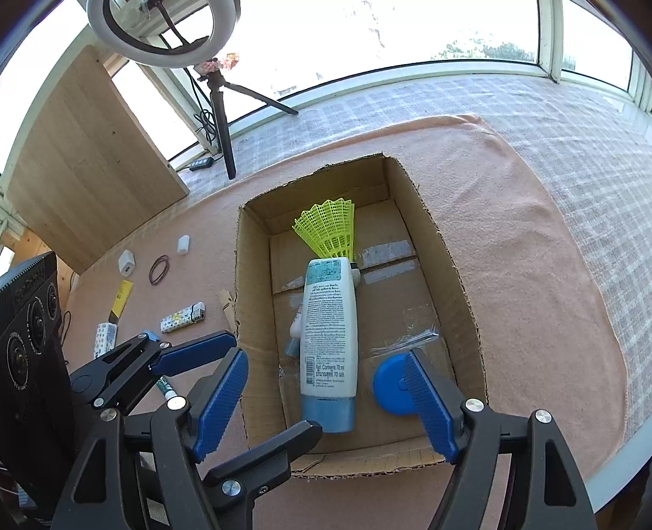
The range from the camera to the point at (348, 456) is 6.6 inches.
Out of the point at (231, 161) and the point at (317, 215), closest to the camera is the point at (317, 215).
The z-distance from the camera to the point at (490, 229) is 9.2 inches.
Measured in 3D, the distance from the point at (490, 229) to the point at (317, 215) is 7.2 inches.
